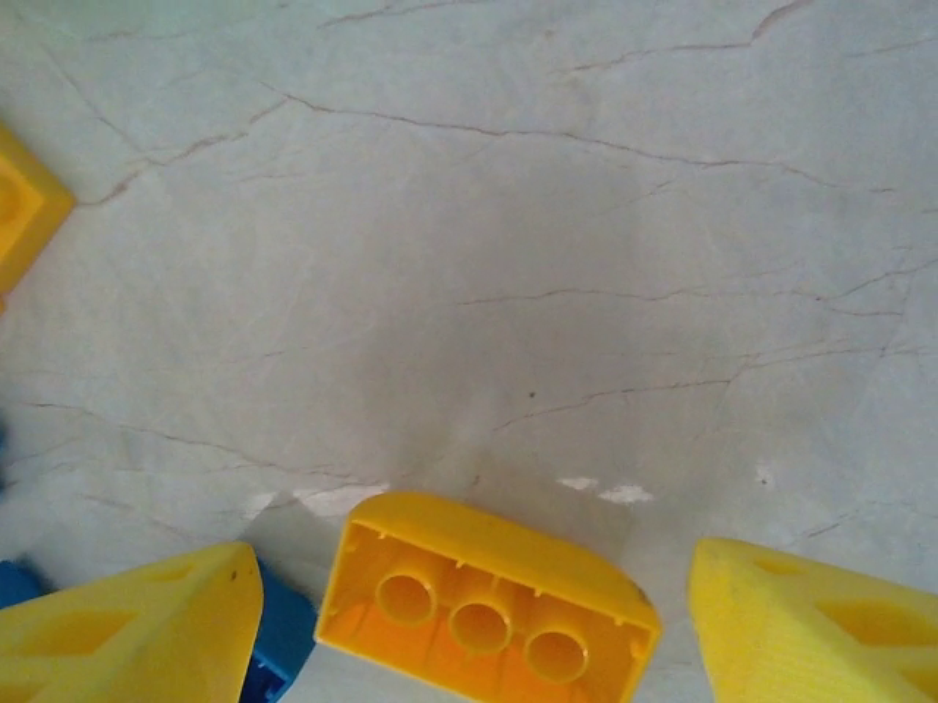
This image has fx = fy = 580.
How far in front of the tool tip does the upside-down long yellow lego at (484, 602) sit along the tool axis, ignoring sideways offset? Around 1.2 cm.
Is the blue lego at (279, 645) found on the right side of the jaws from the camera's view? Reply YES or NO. NO.
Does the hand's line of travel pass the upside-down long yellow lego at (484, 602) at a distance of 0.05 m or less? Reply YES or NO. YES.
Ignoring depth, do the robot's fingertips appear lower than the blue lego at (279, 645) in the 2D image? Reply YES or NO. NO.
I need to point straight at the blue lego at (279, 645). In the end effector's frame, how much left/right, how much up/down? Left by 4.3 cm, down by 4.4 cm.
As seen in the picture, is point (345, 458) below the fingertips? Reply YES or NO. NO.
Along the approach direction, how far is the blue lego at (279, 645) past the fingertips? Around 1.9 cm.
